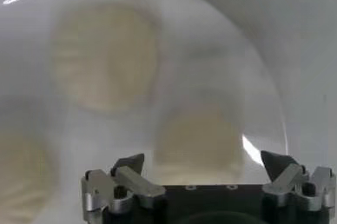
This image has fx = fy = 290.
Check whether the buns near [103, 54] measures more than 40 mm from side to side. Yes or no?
Yes
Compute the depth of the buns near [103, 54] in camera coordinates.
230 mm
